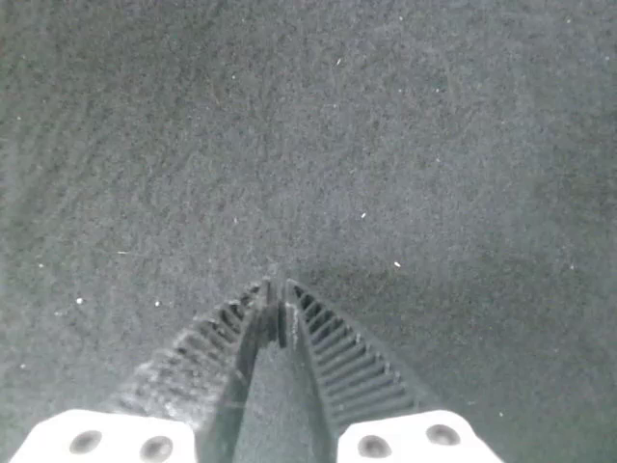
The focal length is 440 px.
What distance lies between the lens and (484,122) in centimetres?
15.0

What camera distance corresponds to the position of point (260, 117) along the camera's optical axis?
0.494 feet

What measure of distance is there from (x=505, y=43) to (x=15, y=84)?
17.0 cm

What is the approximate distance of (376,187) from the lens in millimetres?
150

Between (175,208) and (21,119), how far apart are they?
0.063 m

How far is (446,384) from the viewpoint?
152 mm

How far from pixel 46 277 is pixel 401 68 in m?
0.141

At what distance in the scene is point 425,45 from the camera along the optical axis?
151mm

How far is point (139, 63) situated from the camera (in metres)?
0.152

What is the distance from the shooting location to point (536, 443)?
0.152 meters

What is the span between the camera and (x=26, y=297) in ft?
0.492

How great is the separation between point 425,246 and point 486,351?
0.042 metres

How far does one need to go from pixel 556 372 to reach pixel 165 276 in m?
0.138

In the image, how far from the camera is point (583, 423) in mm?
152

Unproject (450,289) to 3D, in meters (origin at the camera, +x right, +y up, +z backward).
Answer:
(0.051, -0.022, -0.151)

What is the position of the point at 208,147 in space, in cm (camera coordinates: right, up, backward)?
(-3.2, 2.7, -15.0)

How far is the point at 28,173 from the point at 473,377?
6.65 inches

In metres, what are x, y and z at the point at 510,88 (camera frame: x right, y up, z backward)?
(0.071, 0.047, -0.150)
